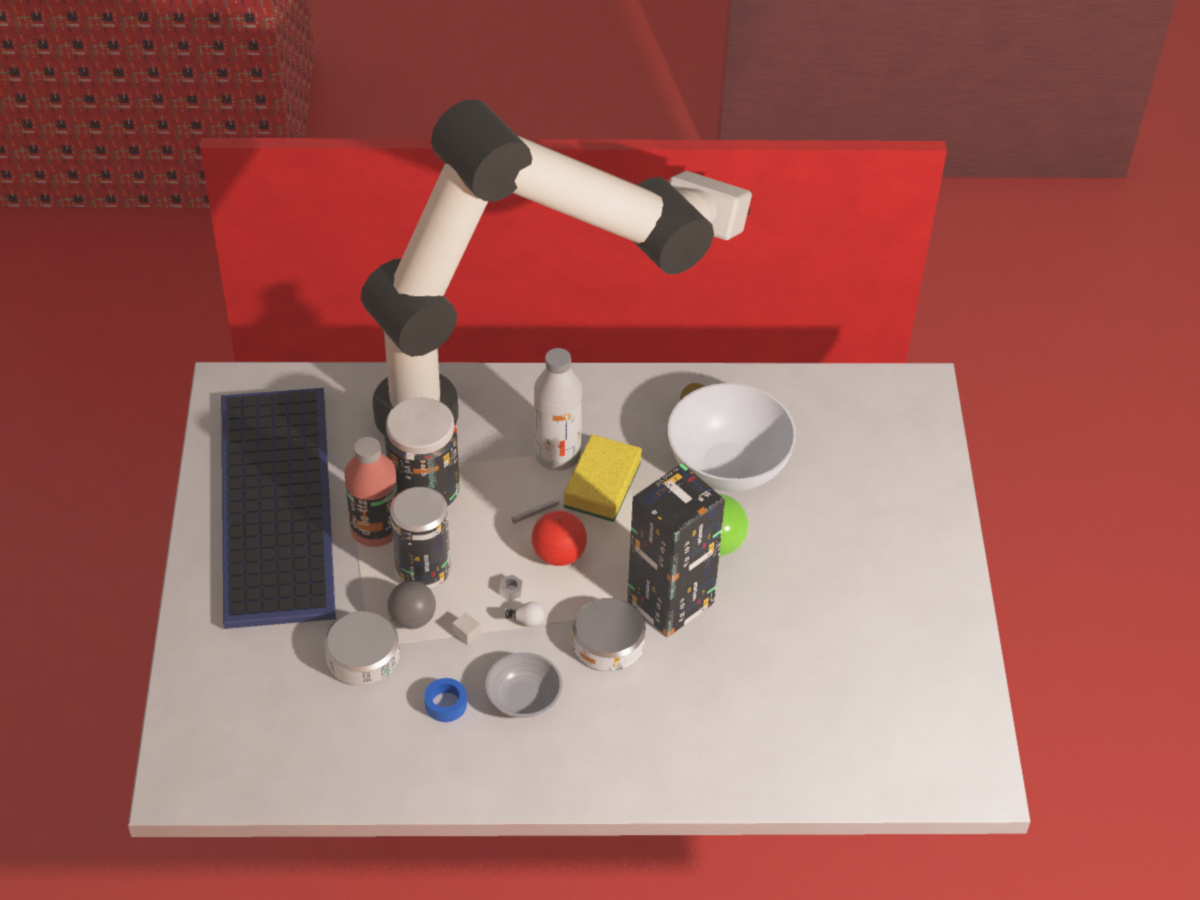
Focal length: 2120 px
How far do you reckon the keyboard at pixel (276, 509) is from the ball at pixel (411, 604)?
roughly 0.25 m
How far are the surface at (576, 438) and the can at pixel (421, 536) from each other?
roughly 0.28 m
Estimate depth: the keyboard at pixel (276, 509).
roughly 2.58 m
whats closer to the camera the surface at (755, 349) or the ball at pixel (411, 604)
the ball at pixel (411, 604)
